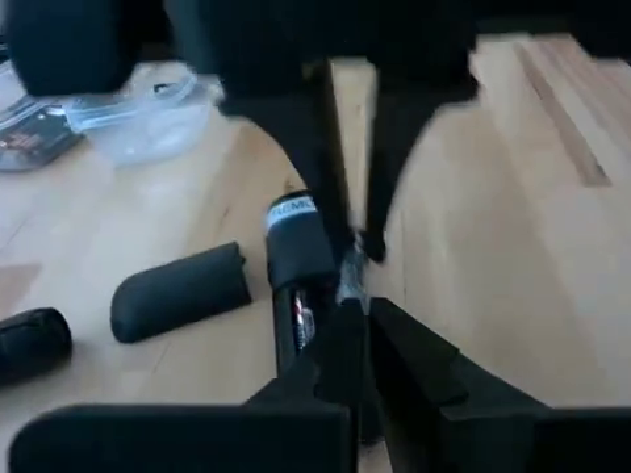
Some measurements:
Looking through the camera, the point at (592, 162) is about 9.6 inches away.
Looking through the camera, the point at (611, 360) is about 6.3 inches away.
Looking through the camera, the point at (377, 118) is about 5.0 inches away.
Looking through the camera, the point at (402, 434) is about 2.9 inches away.
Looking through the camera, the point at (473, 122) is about 11.6 inches away.
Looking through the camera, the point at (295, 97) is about 4.8 inches away.
